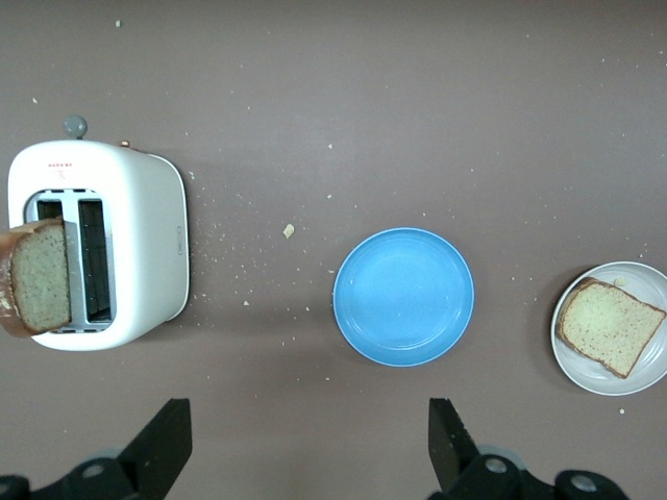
[request] With pixel columns counted from the left edge, is the centre column minus the toaster's column positive or negative?
A) negative B) positive
[reply] B
[request] If the toaster swapped spots with whatever lies at the centre of the frame, would the centre item head right or left?
A) right B) left
[reply] B
